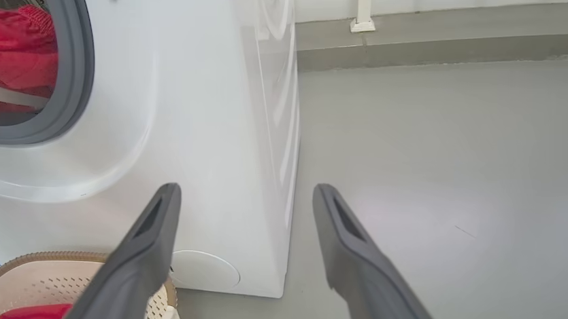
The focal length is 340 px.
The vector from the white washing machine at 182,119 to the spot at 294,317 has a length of 328 millimeters.
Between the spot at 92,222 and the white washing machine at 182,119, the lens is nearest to the white washing machine at 182,119.
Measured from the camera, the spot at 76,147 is 328 millimeters away.
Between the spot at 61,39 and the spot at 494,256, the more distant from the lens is the spot at 494,256.
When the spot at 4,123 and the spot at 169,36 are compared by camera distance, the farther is the spot at 4,123.
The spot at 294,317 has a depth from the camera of 461 millimeters.
